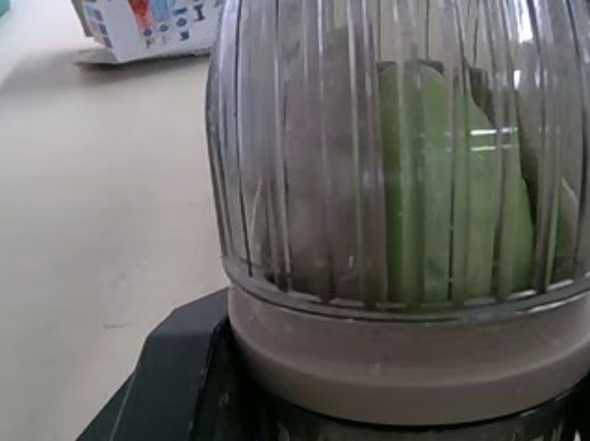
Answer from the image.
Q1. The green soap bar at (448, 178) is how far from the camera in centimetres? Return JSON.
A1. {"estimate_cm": 6.2}

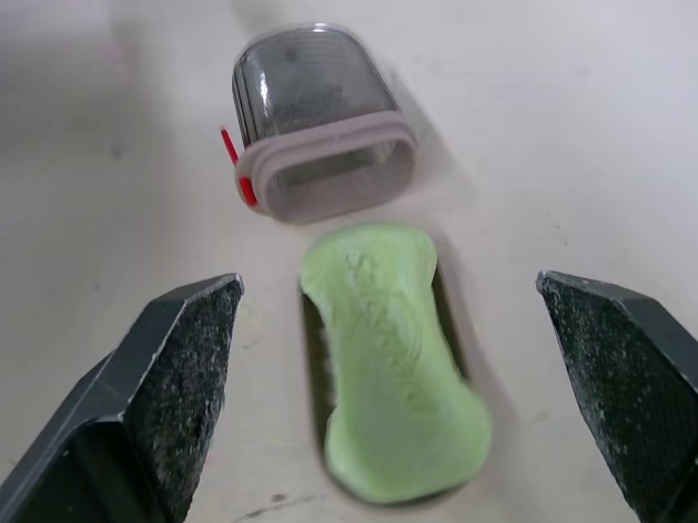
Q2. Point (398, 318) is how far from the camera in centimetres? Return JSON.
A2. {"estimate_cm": 14.1}

